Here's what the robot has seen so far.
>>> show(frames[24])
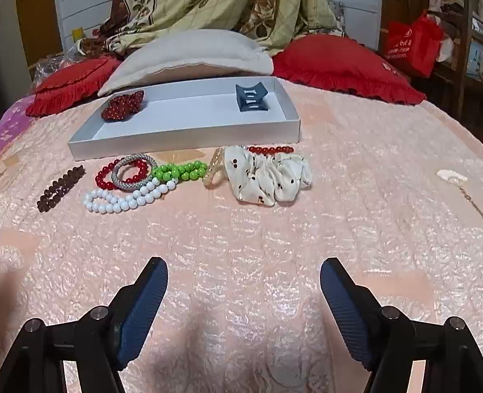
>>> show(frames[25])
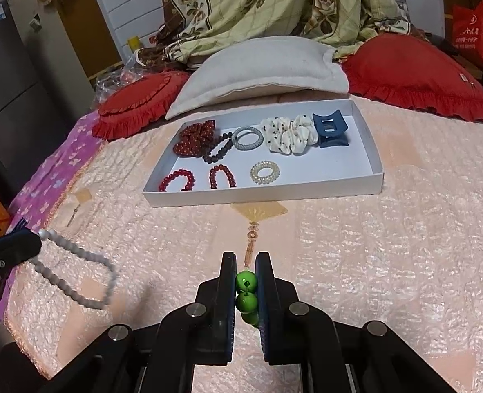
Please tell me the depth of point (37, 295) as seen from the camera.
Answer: around 29.5 cm
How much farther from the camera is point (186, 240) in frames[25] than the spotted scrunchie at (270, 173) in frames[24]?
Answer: 7.5 cm
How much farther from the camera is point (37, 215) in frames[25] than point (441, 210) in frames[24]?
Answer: 26.9 cm
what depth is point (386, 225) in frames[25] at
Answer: around 25.0 cm
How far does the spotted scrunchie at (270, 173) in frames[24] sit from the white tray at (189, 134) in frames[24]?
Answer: around 12.9 cm
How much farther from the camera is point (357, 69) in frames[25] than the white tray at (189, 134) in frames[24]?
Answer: 18.5 cm
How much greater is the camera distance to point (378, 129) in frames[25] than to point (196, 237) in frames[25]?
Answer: around 5.7 cm
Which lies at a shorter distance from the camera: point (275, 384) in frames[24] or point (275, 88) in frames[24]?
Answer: point (275, 384) in frames[24]
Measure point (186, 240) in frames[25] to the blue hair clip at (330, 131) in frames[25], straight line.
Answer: around 27.0 cm
